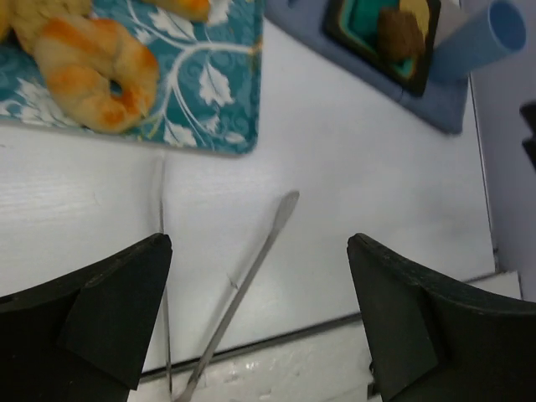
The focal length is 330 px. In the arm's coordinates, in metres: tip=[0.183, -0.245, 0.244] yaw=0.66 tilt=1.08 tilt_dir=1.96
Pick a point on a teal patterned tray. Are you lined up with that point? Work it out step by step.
Teal patterned tray: pixel (205, 109)
Spot straight below the gripper: (169, 244)
Error right in the image ≈ 0.035 m
Error up in the image ≈ 0.160 m
Image right, in the arm's axes = (cos(yaw), sin(yaw)) = (cos(0.66), sin(0.66)) = (0.790, 0.613)
Image up, in the arm's axes = (-sin(yaw), cos(yaw)) = (-0.613, 0.790)
Move = error right × image right + error up × image up = 0.035 × (0.790, 0.613) + 0.160 × (-0.613, 0.790) = (-0.070, 0.148) m
Goal = tip + move = (0.183, -0.245) + (-0.070, 0.148) = (0.113, -0.097) m
Distance to move = √((-0.070)² + 0.148²) = 0.164 m
Lined up (within 0.02 m)? 0.164 ≥ 0.02, so no
